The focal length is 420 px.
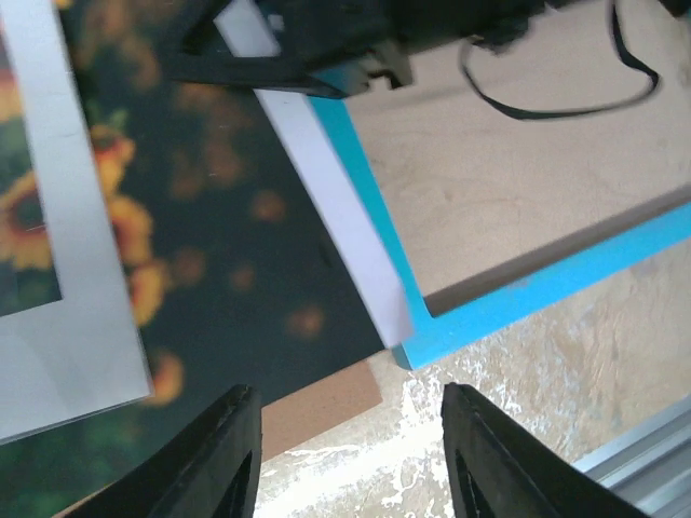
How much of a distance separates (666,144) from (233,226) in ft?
1.009

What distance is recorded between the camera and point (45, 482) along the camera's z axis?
17.7cm

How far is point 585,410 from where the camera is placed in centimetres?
25.0

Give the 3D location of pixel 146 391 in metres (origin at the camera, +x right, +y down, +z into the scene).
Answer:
(-0.090, 0.058, 0.187)

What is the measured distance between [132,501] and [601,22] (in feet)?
1.262

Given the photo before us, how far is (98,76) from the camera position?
199mm

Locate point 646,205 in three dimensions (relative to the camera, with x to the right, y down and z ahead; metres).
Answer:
(0.204, -0.037, 0.285)

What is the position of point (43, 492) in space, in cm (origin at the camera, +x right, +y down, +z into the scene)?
(-12.8, 9.8, 17.6)

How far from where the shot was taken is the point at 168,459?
0.201 feet

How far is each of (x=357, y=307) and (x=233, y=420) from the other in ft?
0.313

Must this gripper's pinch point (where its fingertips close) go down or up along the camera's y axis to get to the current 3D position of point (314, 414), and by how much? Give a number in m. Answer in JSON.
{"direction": "down", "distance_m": 0.043}

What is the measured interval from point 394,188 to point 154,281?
135 mm

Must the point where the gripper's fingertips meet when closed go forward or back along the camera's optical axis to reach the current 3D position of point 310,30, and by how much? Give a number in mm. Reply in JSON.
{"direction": "forward", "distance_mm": 28}

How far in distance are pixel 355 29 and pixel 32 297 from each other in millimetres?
177

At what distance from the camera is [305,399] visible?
20.8 cm

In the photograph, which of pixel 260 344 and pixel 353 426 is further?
pixel 353 426

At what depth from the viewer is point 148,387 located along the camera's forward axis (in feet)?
0.614

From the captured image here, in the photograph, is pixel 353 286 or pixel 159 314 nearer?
pixel 353 286

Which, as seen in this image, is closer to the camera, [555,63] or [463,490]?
[463,490]

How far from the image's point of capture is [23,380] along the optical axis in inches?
7.16

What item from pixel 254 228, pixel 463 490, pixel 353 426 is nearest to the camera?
pixel 463 490

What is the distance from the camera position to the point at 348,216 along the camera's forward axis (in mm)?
168

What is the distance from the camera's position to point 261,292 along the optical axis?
18.8cm

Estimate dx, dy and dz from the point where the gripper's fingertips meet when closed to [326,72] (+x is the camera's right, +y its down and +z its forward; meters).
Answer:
(-0.008, -0.092, 0.036)

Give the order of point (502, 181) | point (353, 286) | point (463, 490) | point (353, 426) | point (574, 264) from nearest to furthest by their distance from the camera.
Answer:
1. point (463, 490)
2. point (353, 286)
3. point (353, 426)
4. point (574, 264)
5. point (502, 181)

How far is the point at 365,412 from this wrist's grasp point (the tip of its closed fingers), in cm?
13.2

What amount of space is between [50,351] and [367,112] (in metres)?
0.200
